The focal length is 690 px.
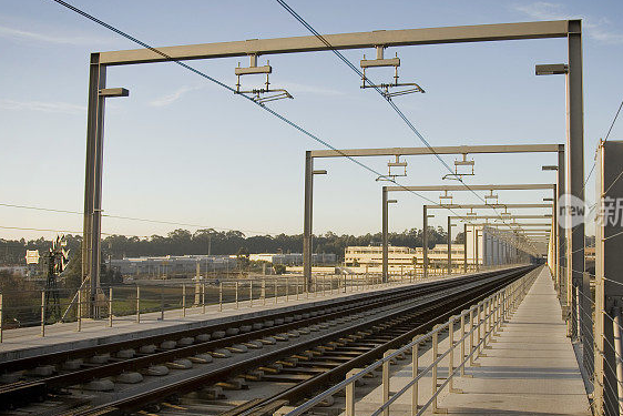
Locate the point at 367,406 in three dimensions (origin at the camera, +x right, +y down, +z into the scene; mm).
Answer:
(659, 2331, 8095)

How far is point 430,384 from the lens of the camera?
9769mm

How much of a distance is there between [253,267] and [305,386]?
71.4ft

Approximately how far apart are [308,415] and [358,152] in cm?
2695

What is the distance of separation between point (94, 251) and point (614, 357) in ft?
52.2

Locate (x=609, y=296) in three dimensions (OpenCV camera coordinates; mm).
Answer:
(3041, 907, 6884)

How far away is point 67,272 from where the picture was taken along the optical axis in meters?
19.8

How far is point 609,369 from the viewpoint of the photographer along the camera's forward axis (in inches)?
284

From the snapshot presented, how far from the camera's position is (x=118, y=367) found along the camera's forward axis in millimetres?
11529

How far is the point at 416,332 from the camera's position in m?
18.4

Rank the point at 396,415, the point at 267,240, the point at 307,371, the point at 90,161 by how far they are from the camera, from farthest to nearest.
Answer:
the point at 267,240
the point at 90,161
the point at 307,371
the point at 396,415

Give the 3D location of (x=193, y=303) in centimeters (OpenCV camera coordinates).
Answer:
(-488, 396, 2915)

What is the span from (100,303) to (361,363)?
30.4 ft

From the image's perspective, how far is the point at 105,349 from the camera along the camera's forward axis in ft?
44.9

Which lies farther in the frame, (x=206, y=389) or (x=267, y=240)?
(x=267, y=240)

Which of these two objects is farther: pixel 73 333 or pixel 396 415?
pixel 73 333

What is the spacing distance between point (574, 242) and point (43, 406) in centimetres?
1258

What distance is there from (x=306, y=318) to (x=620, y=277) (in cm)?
1572

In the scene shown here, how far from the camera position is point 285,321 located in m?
21.7

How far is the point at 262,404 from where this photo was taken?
8.87 m

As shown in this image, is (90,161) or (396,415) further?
(90,161)

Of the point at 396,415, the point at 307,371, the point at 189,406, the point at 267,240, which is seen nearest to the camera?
the point at 396,415

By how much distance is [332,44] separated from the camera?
1749cm
